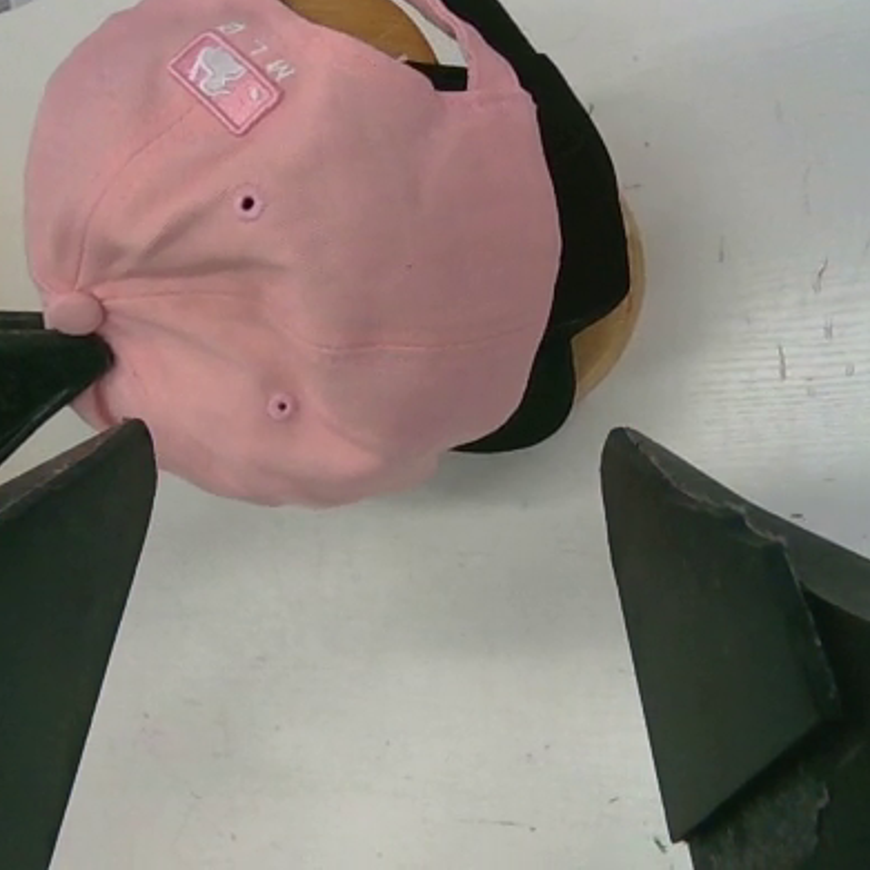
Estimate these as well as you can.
How far is the pink cap located at [305, 236] in front of your fingers, counting only the gripper's forward direction in centimetres? Leave out the unit.

8.1

Is the pink cap located at [305, 236] right of the gripper or left of it?

left

